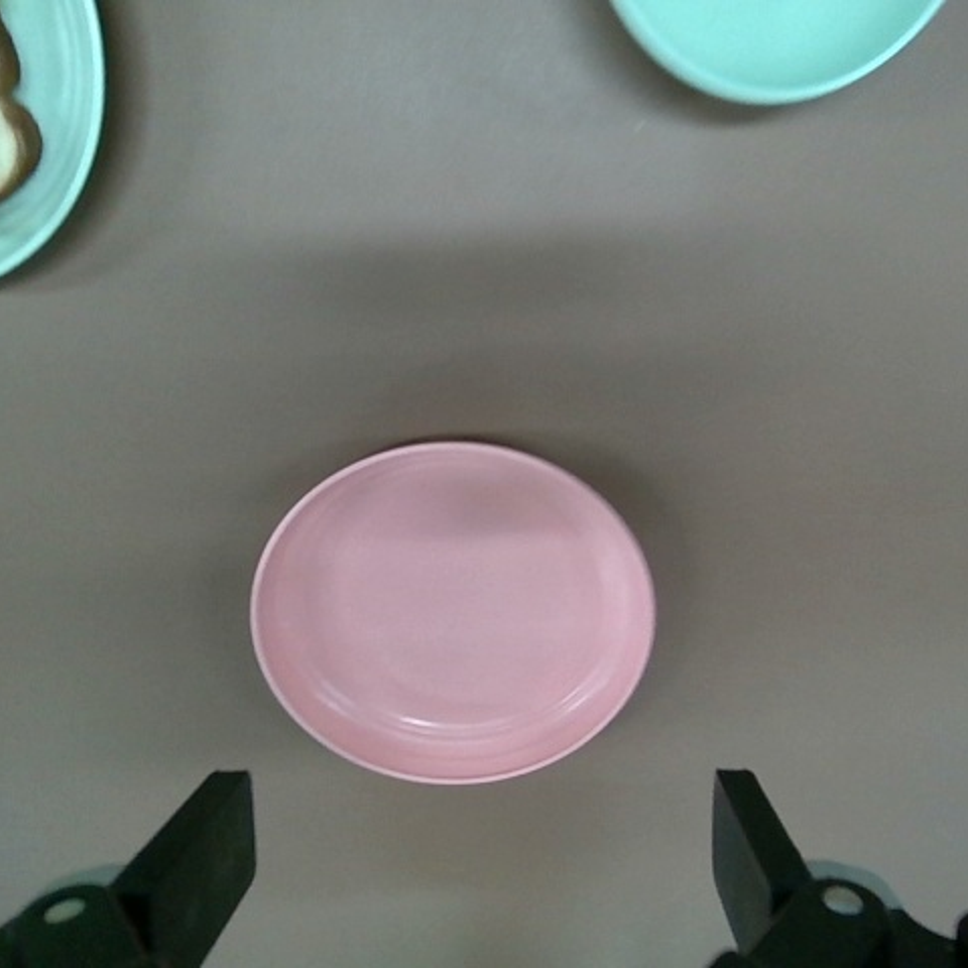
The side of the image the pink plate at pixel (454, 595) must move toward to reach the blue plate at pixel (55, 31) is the left.
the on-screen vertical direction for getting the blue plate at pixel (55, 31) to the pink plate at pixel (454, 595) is down
